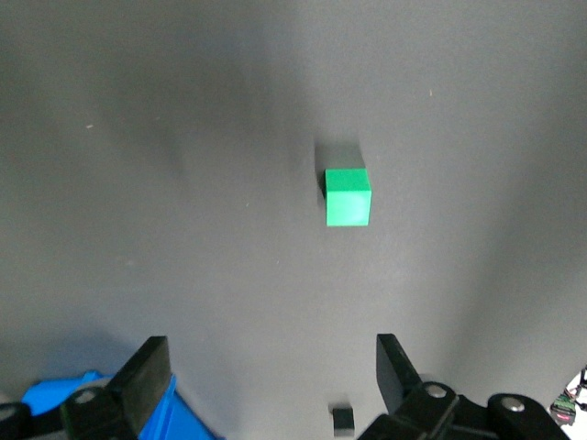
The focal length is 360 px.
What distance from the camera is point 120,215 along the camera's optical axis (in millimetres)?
344

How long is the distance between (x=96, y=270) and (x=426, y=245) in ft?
1.18

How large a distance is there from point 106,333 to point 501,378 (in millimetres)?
581

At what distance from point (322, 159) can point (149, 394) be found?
8.63 inches

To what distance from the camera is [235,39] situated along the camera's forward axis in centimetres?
23.9

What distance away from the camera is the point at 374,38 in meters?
0.24

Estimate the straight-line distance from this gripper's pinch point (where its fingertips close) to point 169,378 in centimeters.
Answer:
4.6

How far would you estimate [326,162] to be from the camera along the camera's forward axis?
30.1 cm

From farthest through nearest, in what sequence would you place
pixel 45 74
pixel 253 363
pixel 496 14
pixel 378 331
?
pixel 253 363
pixel 378 331
pixel 45 74
pixel 496 14

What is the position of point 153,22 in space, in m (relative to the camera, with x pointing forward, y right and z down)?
(0.233, -0.094, -0.134)

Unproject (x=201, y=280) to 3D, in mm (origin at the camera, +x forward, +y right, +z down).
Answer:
(404, -108, 65)

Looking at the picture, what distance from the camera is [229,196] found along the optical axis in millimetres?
326

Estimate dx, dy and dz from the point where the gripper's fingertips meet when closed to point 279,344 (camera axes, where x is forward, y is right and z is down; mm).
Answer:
(325, -13, 104)

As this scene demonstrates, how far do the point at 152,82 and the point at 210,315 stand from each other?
0.953 ft

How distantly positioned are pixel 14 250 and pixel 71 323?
0.13 meters

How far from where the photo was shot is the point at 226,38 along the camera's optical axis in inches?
9.39

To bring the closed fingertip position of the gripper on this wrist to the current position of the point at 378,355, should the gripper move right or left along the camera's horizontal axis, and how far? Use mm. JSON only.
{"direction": "right", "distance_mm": 44}

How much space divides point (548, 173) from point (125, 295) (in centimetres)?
45.7

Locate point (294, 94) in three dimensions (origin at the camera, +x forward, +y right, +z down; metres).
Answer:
(0.263, -0.001, -0.096)

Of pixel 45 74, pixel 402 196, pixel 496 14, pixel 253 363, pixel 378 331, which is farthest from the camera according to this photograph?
pixel 253 363

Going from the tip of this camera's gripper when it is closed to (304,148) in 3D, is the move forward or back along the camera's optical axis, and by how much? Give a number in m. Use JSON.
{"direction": "forward", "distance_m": 0.128}

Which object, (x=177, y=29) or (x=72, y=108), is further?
(x=72, y=108)

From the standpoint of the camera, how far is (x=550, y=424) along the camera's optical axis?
8.9 centimetres

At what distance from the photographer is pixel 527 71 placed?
0.25 m

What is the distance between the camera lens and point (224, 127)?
0.923 ft

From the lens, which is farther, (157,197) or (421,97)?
(157,197)

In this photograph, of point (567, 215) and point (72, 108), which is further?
point (567, 215)
